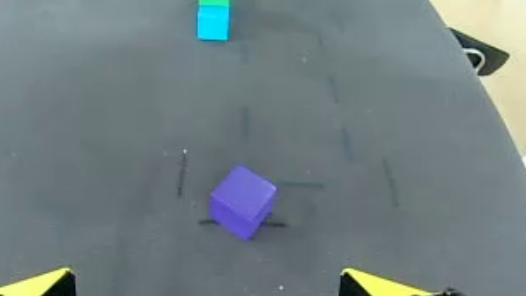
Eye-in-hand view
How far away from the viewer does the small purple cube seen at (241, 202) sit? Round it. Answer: Approx. 21 centimetres.
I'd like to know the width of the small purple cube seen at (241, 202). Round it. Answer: Approx. 3 centimetres.
